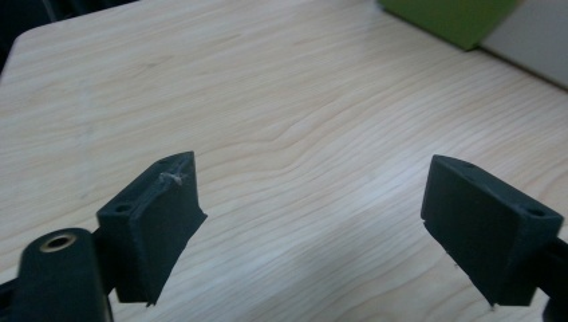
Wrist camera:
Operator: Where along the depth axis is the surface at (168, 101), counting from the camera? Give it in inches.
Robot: 9.3 inches
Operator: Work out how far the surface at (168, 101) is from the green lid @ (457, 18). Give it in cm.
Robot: 23.9 centimeters
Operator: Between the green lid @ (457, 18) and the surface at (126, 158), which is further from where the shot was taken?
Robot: the green lid @ (457, 18)
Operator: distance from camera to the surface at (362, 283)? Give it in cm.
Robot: 12.8 centimeters
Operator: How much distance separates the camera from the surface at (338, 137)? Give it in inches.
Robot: 7.4 inches
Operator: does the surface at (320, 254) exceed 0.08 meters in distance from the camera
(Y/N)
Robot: Y
